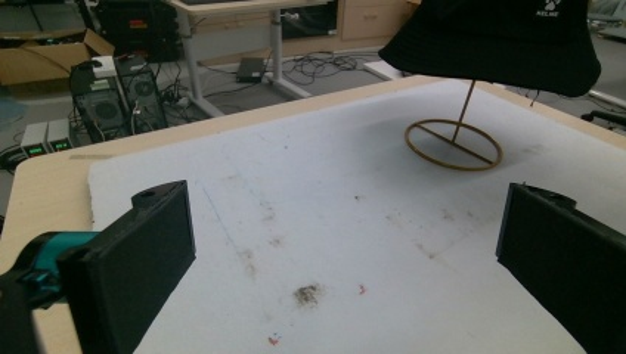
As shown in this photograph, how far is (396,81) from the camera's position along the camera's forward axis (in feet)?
2.571

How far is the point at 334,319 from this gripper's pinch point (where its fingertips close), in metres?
0.220

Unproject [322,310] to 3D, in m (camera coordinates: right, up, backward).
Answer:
(0.009, -0.126, -0.301)

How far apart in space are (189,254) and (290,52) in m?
3.003

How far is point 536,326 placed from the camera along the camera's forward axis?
29.6 cm

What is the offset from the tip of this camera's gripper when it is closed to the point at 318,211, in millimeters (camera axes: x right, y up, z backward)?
(-3, -36, -293)

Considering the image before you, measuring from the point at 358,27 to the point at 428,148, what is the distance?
9.313 feet

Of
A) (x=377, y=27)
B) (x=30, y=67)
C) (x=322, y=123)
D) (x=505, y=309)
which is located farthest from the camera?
(x=377, y=27)

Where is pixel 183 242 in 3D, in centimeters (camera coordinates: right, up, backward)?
(-3.5, -1.8, -8.7)

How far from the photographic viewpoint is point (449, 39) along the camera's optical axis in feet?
1.338

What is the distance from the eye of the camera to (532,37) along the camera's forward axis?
1.280 feet

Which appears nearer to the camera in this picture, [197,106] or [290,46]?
[197,106]

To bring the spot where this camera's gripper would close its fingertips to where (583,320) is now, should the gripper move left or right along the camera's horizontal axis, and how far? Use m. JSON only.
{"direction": "right", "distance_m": 0.050}

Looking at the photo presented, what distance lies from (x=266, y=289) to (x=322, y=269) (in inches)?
2.43

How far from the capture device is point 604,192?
45.9cm

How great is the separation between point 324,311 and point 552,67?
0.389 meters

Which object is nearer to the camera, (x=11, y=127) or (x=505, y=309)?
(x=505, y=309)

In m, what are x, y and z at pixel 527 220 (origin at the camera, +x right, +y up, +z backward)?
(0.058, -0.012, -0.086)

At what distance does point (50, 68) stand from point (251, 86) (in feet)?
4.187

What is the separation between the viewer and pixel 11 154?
1.480 m

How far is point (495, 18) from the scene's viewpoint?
389mm

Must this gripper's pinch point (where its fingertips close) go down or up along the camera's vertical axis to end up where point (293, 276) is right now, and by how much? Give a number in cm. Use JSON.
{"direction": "down", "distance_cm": 9.5}

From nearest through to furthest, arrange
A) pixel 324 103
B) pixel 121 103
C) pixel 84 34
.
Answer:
pixel 324 103 → pixel 121 103 → pixel 84 34

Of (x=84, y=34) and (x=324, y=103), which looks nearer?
(x=324, y=103)

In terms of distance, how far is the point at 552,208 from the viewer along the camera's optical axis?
0.256 ft

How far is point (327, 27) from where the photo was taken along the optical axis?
2.901 m

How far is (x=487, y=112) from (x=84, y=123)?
61.34 inches
